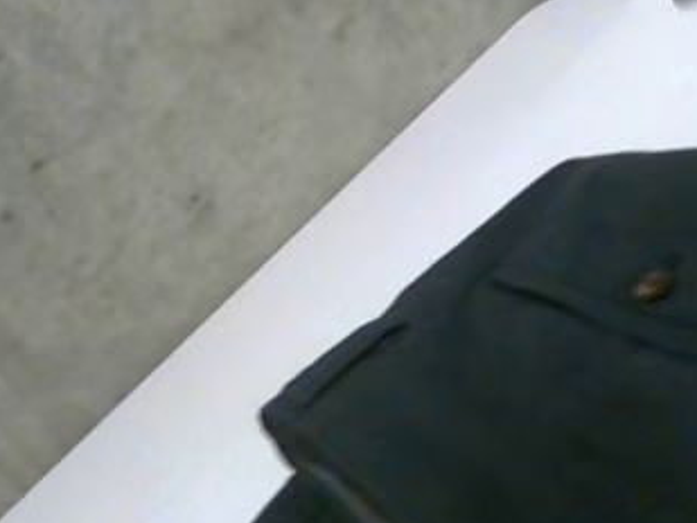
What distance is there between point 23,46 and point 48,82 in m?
0.029

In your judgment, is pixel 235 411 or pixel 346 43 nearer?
pixel 235 411

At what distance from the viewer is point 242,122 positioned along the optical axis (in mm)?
728

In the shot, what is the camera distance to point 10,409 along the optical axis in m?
0.636

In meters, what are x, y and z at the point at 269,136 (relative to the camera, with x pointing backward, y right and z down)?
(-0.743, -0.064, -0.105)

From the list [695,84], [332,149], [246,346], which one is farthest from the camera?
[332,149]

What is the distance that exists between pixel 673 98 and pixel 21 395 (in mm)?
475

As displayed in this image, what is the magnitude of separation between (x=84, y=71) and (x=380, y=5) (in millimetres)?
280

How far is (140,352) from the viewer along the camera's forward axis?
26.96 inches

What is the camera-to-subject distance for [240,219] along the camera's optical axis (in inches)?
28.65

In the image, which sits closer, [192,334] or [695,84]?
[695,84]

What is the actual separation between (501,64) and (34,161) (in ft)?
1.321

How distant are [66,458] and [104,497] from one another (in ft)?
0.339

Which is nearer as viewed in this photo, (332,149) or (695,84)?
(695,84)

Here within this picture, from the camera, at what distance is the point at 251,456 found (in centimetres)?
48.3

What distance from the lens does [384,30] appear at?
0.807 metres

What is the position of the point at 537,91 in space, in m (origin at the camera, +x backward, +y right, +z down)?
(-0.677, 0.149, -0.134)

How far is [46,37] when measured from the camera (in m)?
0.644

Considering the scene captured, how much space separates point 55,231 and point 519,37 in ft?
1.517

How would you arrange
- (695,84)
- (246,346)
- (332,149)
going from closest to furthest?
(695,84)
(246,346)
(332,149)

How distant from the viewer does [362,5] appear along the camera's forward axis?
0.792m

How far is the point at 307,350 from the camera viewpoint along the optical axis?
21.47 inches

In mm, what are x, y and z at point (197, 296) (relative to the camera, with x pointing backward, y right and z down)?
(-709, -114, 26)
